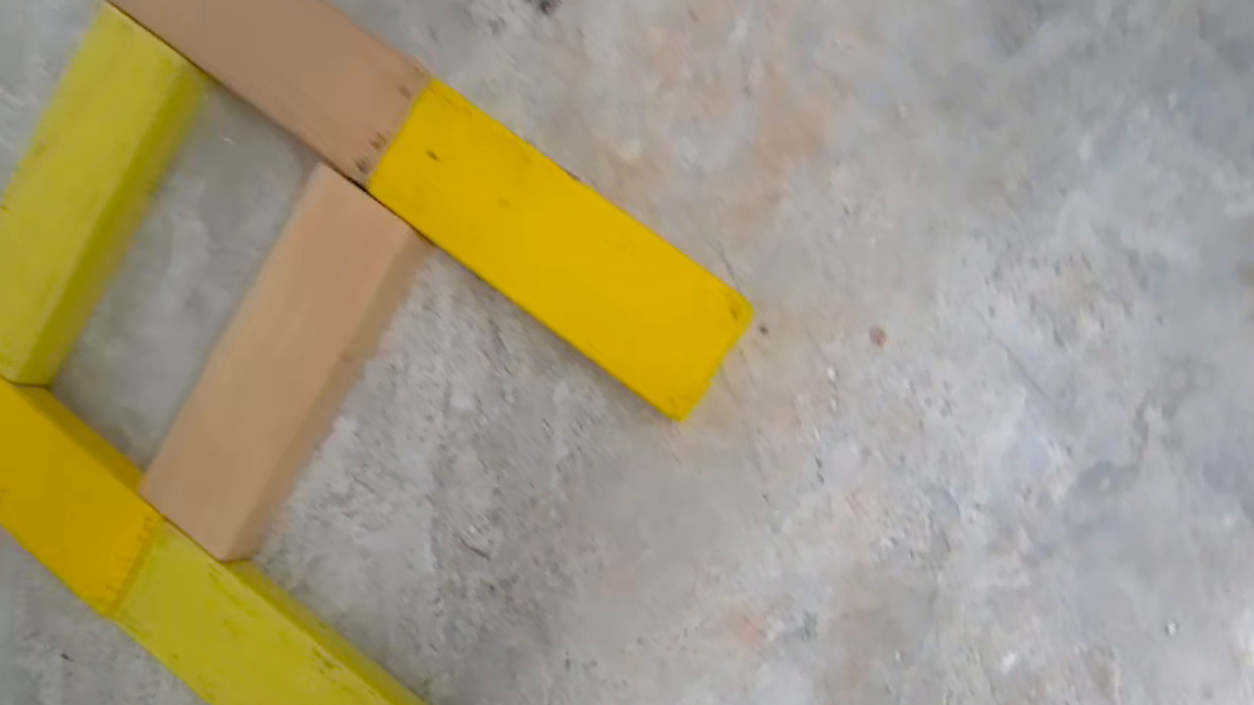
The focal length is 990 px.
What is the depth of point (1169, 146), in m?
0.204
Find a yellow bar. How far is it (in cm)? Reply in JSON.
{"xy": [313, 701], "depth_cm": 22.8}
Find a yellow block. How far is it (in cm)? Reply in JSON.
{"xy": [472, 186], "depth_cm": 22.2}
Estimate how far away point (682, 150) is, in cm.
22.4
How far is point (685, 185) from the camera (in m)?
0.224
